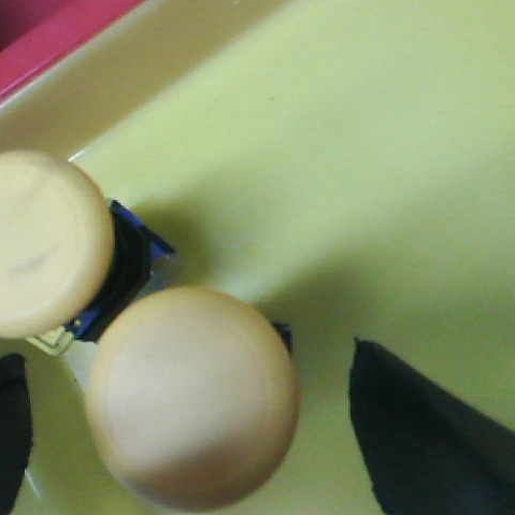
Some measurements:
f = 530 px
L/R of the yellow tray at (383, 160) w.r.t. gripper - Right
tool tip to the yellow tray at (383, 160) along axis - 73 mm
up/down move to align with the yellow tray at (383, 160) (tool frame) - Up: 36 mm
